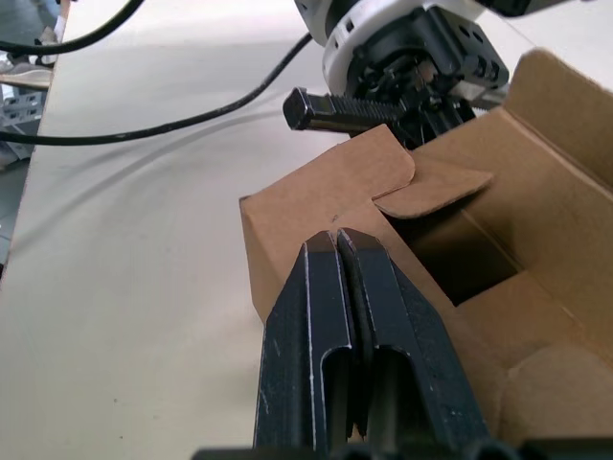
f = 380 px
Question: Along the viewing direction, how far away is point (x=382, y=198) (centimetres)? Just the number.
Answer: 11.7

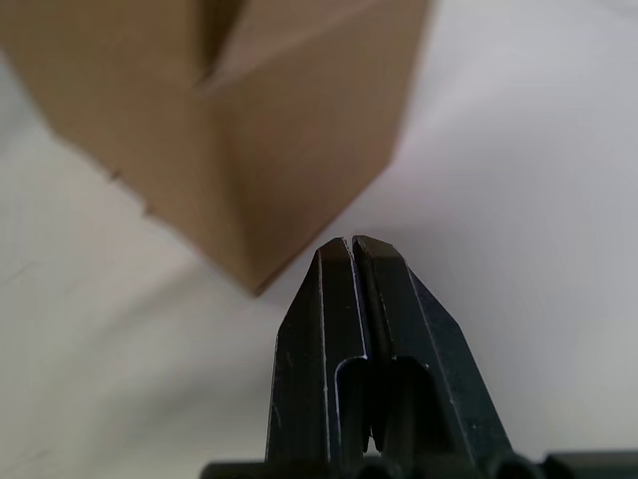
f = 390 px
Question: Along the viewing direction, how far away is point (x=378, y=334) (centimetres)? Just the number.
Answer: 6.3

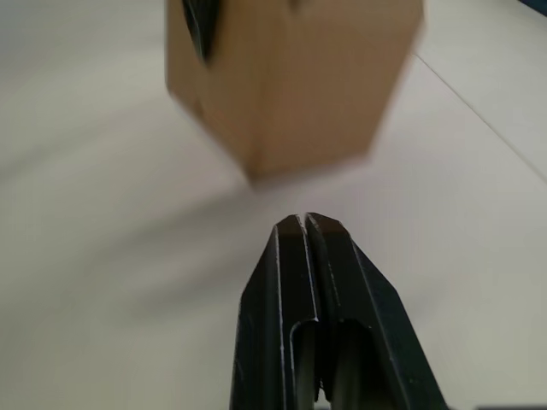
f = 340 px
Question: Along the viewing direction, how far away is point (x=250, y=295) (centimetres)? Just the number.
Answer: 6.5

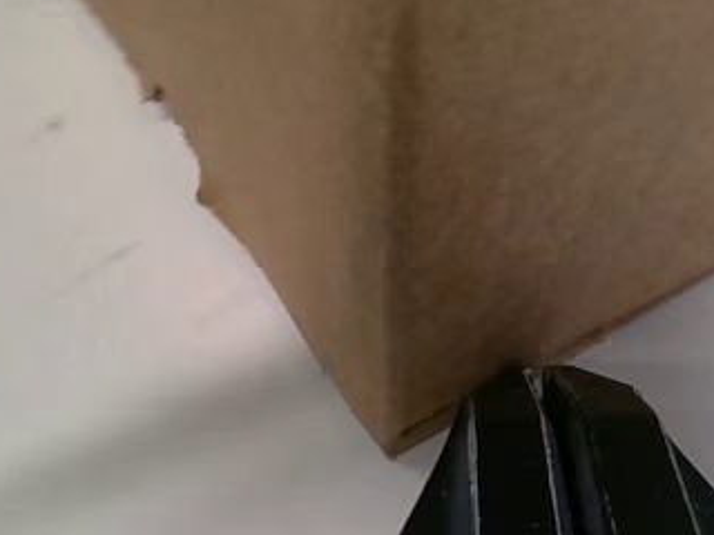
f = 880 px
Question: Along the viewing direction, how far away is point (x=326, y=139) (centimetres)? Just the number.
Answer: 6.7

